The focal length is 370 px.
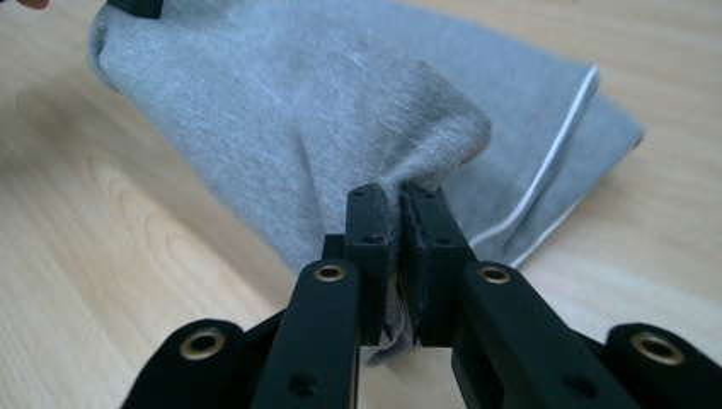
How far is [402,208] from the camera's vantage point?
4.17 inches

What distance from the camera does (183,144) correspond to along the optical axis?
0.556ft

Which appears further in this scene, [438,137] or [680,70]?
[680,70]

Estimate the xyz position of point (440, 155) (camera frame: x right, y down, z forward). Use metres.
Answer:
(0.025, -0.015, 0.116)

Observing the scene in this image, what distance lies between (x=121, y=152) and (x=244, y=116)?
0.399ft

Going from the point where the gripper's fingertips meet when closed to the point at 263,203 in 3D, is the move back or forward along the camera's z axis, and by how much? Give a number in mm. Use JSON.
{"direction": "forward", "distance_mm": 31}

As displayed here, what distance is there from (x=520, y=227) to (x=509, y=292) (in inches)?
3.91

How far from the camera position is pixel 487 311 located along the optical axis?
0.204 feet

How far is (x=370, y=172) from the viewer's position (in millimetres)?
127

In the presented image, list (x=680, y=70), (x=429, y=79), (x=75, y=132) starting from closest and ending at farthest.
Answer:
(x=429, y=79)
(x=680, y=70)
(x=75, y=132)

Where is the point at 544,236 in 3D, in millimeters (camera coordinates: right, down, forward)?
(77, 13, 155)

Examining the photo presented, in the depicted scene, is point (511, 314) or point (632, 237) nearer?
point (511, 314)

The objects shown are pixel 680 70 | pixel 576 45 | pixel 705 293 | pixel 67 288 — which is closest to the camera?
pixel 705 293

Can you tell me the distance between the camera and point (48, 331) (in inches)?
6.69

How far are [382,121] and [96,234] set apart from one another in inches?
6.84

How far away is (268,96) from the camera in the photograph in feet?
0.534

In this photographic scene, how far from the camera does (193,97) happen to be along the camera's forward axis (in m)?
0.168

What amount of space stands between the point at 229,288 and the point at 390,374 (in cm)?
8.1

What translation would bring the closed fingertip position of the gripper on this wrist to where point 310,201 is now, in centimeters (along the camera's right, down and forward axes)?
(-2.7, -0.7, 2.7)

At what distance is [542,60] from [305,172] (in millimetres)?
132

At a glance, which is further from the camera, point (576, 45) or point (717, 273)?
point (576, 45)

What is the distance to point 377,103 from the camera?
12.3 centimetres

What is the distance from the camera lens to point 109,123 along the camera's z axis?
0.820 ft

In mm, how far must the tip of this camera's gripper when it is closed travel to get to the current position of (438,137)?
32

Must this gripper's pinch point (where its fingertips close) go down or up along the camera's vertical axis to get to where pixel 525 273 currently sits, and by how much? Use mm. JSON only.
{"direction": "down", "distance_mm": 22}

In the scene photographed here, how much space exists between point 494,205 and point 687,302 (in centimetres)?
7.8

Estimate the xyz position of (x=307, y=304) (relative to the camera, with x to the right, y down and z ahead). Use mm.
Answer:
(-9, 17, 63)
